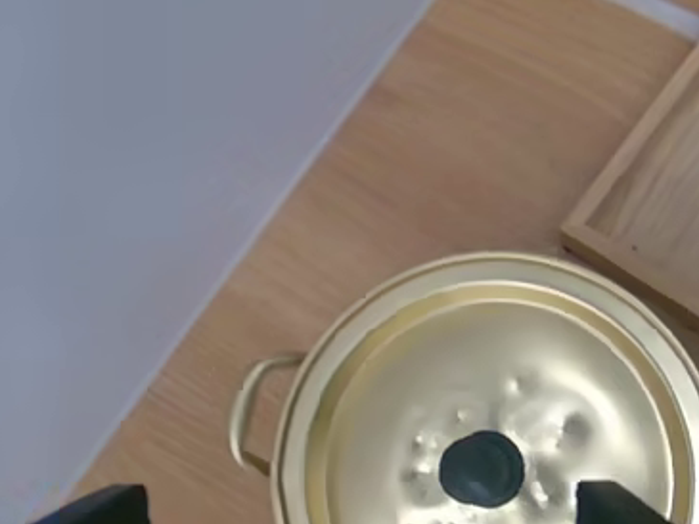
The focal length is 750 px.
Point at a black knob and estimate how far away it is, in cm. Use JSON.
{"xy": [483, 469], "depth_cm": 25.2}
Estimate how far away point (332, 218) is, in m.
0.41
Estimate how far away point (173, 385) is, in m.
0.41
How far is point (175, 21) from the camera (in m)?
0.30
